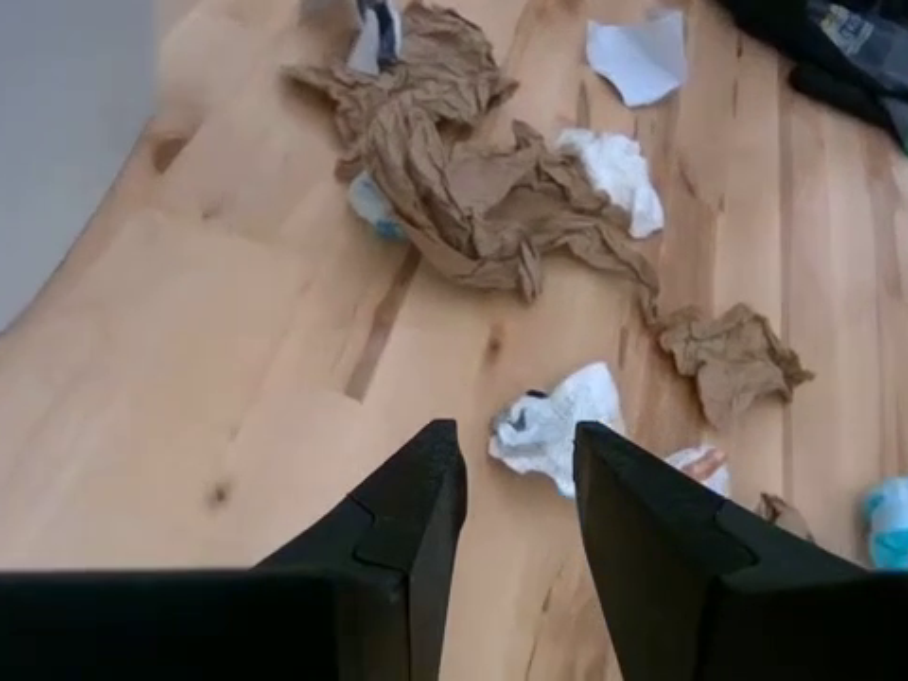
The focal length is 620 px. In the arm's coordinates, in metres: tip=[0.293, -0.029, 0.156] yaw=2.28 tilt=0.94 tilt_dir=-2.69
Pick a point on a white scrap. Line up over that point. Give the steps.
White scrap: pixel (638, 57)
Spot straight below the gripper: (357, 599)
Offset right in the picture ≈ 0.168 m
Offset up in the picture ≈ 0.385 m
Picture right, in the arm's axes = (cos(yaw), sin(yaw)) = (cos(2.28), sin(2.28)) = (-0.651, 0.759)
Picture up, in the arm's axes = (-sin(yaw), cos(yaw)) = (-0.759, -0.651)
Move = offset right × picture right + offset up × picture up = 0.168 × (-0.651, 0.759) + 0.385 × (-0.759, -0.651) = (-0.402, -0.123) m
New position = tip + move = (0.293, -0.029) + (-0.402, -0.123) = (-0.109, -0.152) m
Length of the move = √((-0.402)² + (-0.123)²) = 0.420 m
Lined up to begin with (within 0.02 m)? 0.420 ≥ 0.02, so no
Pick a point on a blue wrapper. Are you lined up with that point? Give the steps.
Blue wrapper: pixel (905, 521)
Spot straight below the gripper: (357, 599)
Offset right in the picture ≈ 0.267 m
Offset up in the picture ≈ 0.046 m
Picture right, in the arm's axes = (cos(yaw), sin(yaw)) = (cos(2.28), sin(2.28)) = (-0.651, 0.759)
Picture up, in the arm's axes = (-sin(yaw), cos(yaw)) = (-0.759, -0.651)
Move = offset right × picture right + offset up × picture up = 0.267 × (-0.651, 0.759) + 0.046 × (-0.759, -0.651) = (-0.209, 0.173) m
New position = tip + move = (0.293, -0.029) + (-0.209, 0.173) = (0.084, 0.144) m
Length of the move = √((-0.209)² + 0.173²) = 0.271 m
Lined up (within 0.02 m)? 0.271 ≥ 0.02, so no
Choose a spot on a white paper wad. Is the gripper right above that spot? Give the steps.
White paper wad: pixel (555, 426)
Spot straight below the gripper: (357, 599)
Offset right in the picture ≈ 0.081 m
Offset up in the picture ≈ 0.078 m
Picture right, in the arm's axes = (cos(yaw), sin(yaw)) = (cos(2.28), sin(2.28)) = (-0.651, 0.759)
Picture up, in the arm's axes = (-sin(yaw), cos(yaw)) = (-0.759, -0.651)
Move = offset right × picture right + offset up × picture up = 0.081 × (-0.651, 0.759) + 0.078 × (-0.759, -0.651) = (-0.112, 0.011) m
New position = tip + move = (0.293, -0.029) + (-0.112, 0.011) = (0.181, -0.018) m
Length of the move = √((-0.112)² + 0.011²) = 0.113 m
Lined up (within 0.02 m)? 0.113 ≥ 0.02, so no
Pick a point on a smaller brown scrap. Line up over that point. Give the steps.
Smaller brown scrap: pixel (731, 358)
Spot straight below the gripper: (357, 599)
Offset right in the picture ≈ 0.192 m
Offset up in the picture ≈ 0.133 m
Picture right, in the arm's axes = (cos(yaw), sin(yaw)) = (cos(2.28), sin(2.28)) = (-0.651, 0.759)
Picture up, in the arm's axes = (-sin(yaw), cos(yaw)) = (-0.759, -0.651)
Move = offset right × picture right + offset up × picture up = 0.192 × (-0.651, 0.759) + 0.133 × (-0.759, -0.651) = (-0.226, 0.059) m
New position = tip + move = (0.293, -0.029) + (-0.226, 0.059) = (0.067, 0.030) m
Length of the move = √((-0.226)² + 0.059²) = 0.234 m
Lined up to begin with (within 0.02 m)? 0.234 ≥ 0.02, so no
